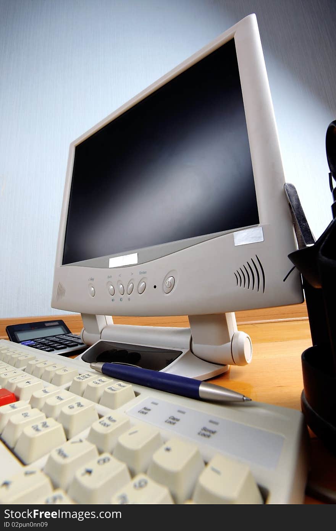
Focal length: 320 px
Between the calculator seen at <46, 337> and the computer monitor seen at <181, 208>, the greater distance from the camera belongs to the calculator.
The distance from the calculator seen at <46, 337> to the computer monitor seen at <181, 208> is 0.278 metres.
